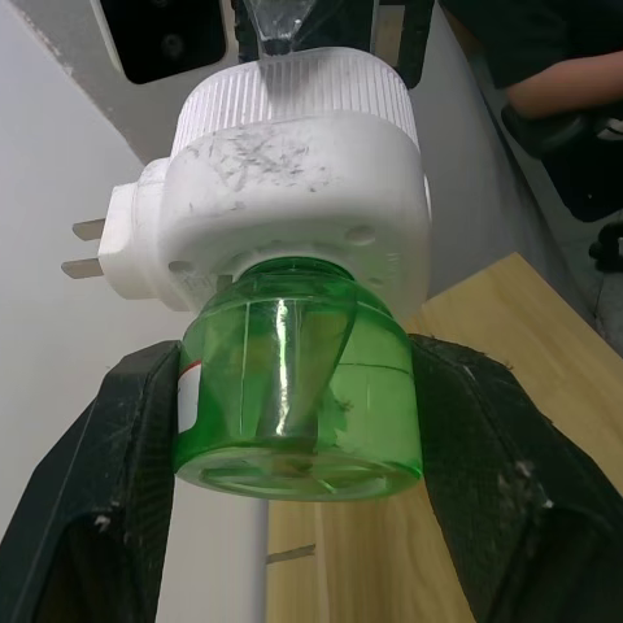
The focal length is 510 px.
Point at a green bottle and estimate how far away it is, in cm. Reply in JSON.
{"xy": [297, 409], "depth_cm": 7.1}
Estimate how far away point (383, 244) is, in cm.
8.6
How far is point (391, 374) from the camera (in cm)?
7.9
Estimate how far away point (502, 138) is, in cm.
81.9
